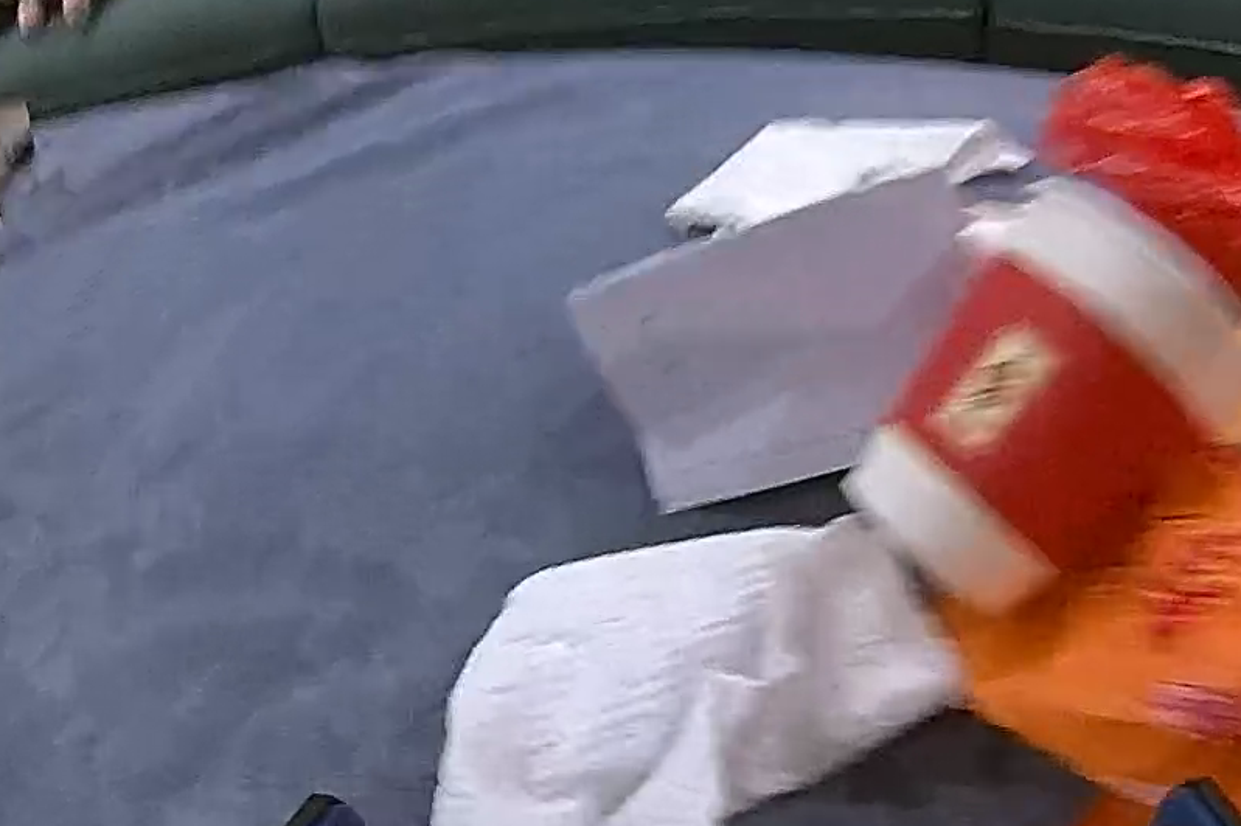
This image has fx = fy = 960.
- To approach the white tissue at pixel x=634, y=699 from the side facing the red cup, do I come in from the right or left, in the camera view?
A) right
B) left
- A
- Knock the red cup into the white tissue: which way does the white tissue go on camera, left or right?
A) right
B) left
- B
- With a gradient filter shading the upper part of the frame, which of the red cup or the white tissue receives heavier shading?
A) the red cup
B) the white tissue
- A
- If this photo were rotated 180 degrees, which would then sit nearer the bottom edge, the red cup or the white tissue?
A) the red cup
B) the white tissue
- A
